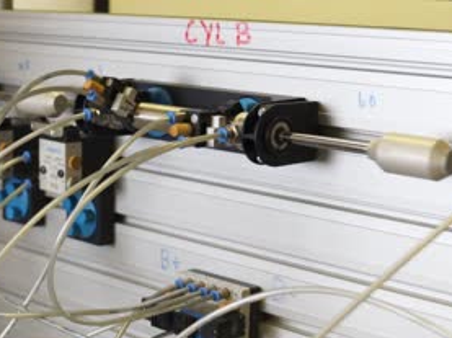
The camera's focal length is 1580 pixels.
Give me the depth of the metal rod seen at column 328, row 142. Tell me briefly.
I'd estimate 1.26 m.

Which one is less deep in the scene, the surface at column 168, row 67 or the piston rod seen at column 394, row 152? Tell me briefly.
Closer: the piston rod seen at column 394, row 152

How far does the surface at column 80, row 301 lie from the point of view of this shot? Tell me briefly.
It's roughly 1.61 m from the lens.

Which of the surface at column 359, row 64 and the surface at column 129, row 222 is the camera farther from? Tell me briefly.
The surface at column 129, row 222 is deeper.

